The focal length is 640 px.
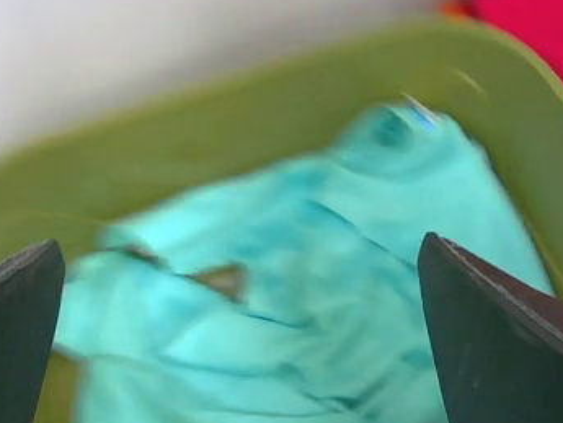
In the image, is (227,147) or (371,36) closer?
(371,36)

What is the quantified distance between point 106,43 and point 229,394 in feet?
0.816

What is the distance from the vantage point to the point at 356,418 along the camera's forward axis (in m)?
0.419

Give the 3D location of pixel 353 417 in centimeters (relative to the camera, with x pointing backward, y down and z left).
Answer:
(-42.0, 13.1, -4.5)

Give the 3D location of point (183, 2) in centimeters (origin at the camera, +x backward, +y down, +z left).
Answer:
(-39.8, -13.3, 6.3)

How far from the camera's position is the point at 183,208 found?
1.634ft

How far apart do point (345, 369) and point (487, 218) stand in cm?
15.1

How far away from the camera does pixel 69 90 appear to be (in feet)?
1.337

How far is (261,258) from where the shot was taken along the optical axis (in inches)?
19.25

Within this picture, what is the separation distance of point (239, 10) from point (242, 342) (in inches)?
9.15

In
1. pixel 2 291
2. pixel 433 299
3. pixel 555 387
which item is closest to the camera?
pixel 555 387

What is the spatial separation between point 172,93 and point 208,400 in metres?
0.213

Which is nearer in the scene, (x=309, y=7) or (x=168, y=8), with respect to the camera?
(x=168, y=8)

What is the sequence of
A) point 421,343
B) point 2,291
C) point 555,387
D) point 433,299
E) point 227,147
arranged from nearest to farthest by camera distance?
1. point 555,387
2. point 2,291
3. point 433,299
4. point 421,343
5. point 227,147

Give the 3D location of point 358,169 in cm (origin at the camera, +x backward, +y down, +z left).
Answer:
(-51.4, -3.4, -6.0)

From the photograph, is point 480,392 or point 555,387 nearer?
point 555,387

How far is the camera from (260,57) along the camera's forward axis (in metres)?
0.483

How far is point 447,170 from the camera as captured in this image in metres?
0.499

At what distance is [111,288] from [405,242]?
22.3 cm

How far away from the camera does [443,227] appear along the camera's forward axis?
484 mm

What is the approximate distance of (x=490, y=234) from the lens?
47.0 cm

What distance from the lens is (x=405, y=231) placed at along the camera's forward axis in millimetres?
492

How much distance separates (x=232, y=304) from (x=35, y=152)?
178 mm
